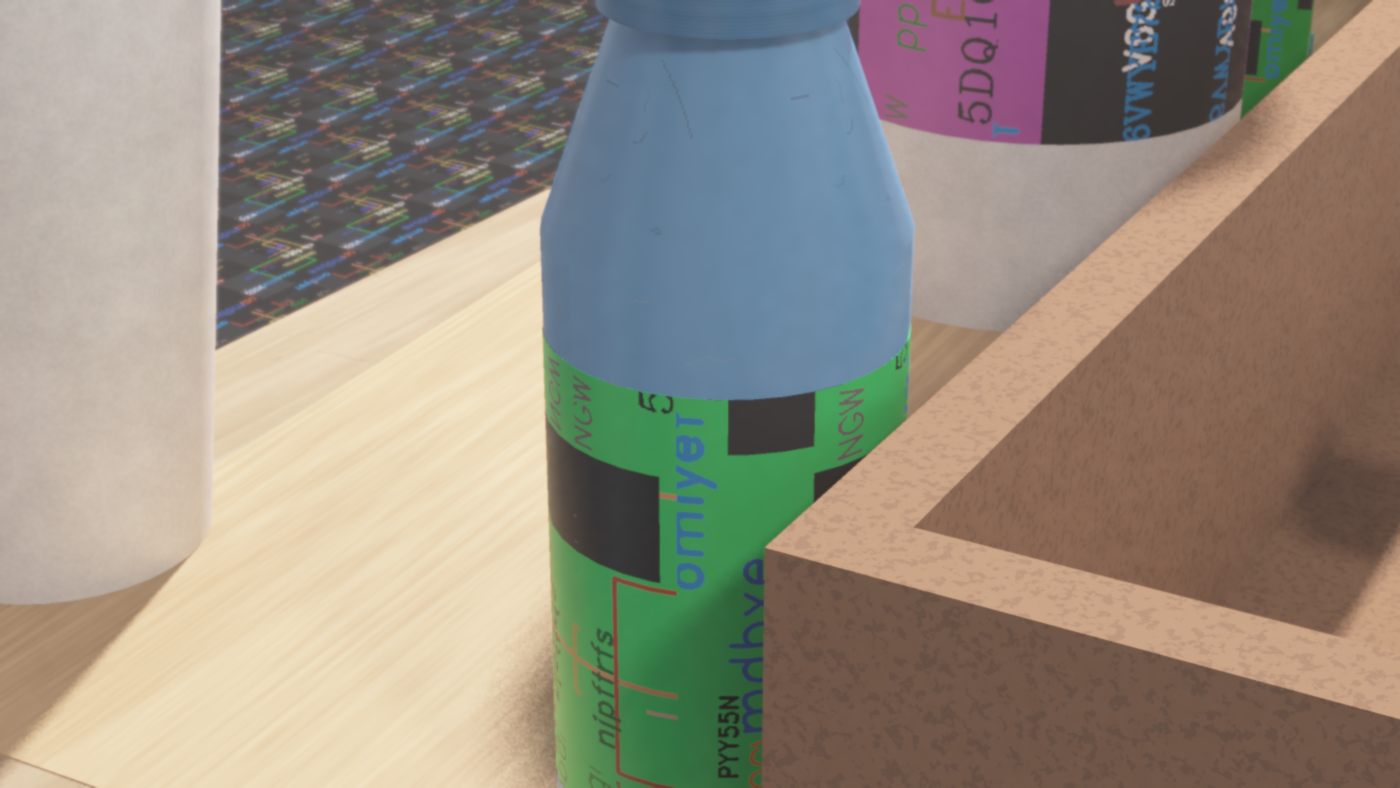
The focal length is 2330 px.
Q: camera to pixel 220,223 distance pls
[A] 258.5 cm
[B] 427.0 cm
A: A
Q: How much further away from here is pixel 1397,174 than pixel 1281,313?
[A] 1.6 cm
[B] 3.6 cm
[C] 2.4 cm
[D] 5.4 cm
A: D
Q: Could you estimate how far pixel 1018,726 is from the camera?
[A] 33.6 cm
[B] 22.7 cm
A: B
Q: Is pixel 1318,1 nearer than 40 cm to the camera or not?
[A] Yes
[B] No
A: B
